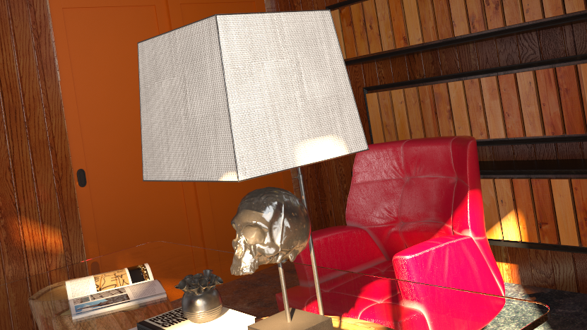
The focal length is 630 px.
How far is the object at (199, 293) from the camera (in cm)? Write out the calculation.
Edge pixels: (204, 270), (203, 322)
Real size ≈ 13.1 cm
Size in pixels = √((204 − 203)² + (322 − 270)²) = 52 px
Depth = focal length × real size ÷ size in pixels = 630 × 13.1 ÷ 52 = 158.7 cm
